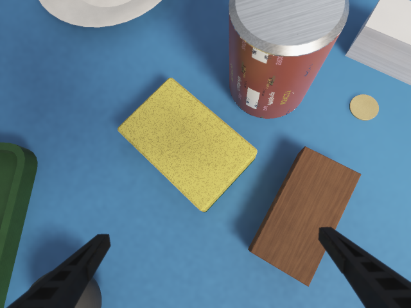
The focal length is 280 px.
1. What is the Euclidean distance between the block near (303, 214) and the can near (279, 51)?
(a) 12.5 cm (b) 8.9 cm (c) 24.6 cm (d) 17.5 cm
(a)
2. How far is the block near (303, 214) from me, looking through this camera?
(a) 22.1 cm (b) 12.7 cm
(a)
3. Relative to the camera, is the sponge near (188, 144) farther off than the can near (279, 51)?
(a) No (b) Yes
(b)
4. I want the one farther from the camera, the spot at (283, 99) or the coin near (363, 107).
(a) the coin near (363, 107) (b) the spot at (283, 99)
(a)
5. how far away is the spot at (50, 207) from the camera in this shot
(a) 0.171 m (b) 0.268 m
(b)
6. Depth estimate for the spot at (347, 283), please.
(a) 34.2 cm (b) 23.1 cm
(b)
